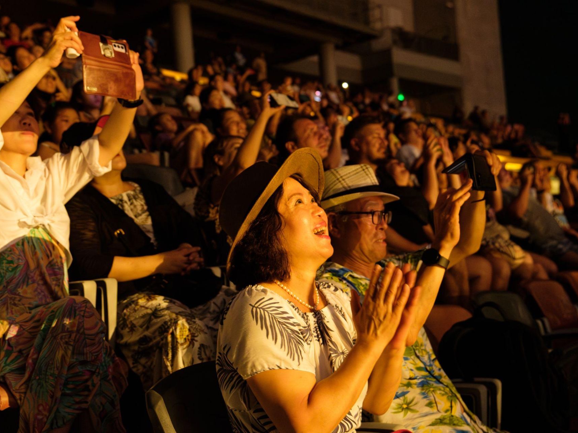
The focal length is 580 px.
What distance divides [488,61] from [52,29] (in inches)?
581

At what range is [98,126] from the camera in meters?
2.46

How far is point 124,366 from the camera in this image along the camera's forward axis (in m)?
1.95

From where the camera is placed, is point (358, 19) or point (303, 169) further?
point (358, 19)

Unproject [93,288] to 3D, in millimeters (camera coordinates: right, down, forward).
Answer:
(-688, 252, 2031)

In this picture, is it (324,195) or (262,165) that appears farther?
(324,195)

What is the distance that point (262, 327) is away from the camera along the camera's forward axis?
1176mm

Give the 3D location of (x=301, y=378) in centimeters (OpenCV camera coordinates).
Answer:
(3, 32, 114)

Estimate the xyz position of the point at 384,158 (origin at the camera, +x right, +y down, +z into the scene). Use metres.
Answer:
(0.55, -0.33, 3.33)

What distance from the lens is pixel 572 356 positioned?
276cm

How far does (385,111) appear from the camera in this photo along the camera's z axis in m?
9.92

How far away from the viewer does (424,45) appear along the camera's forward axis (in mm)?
18071

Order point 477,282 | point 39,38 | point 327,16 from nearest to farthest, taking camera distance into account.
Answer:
point 477,282 → point 39,38 → point 327,16

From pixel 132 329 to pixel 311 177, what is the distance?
0.89 m

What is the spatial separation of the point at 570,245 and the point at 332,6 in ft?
38.5

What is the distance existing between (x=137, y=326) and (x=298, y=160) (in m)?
0.92

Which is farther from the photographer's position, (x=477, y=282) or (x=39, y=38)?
(x=39, y=38)

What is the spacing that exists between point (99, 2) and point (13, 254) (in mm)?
13121

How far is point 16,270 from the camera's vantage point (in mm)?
1833

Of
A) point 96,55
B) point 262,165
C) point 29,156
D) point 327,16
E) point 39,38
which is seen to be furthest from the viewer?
point 327,16

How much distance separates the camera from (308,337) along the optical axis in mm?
1280

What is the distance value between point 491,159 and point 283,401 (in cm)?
136

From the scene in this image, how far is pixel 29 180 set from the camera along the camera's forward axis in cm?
199
